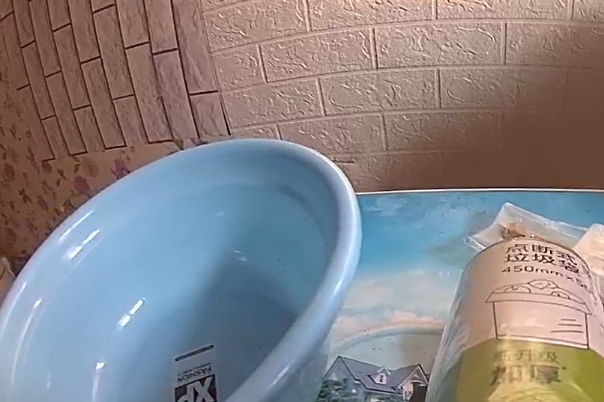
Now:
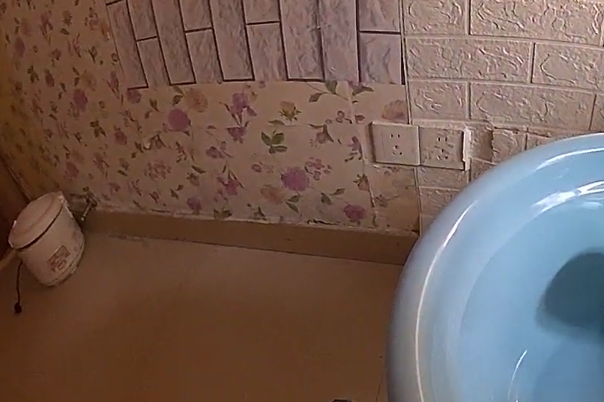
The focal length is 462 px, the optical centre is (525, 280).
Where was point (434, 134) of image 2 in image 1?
hidden
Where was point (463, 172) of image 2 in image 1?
hidden
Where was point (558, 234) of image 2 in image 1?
[141, 238]
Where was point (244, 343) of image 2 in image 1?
hidden
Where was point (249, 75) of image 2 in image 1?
[122, 142]
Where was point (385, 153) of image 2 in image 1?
hidden
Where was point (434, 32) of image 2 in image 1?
[241, 85]
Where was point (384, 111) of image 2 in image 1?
hidden
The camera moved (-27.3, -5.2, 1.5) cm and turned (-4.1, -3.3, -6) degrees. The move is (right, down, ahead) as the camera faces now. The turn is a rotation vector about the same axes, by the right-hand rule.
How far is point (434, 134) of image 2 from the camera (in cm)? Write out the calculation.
Match in image 1: hidden, so can't triangulate
Estimated depth ~ 75.6 cm
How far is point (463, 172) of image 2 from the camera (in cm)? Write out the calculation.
Match in image 1: hidden, so can't triangulate
Estimated depth ~ 81.6 cm
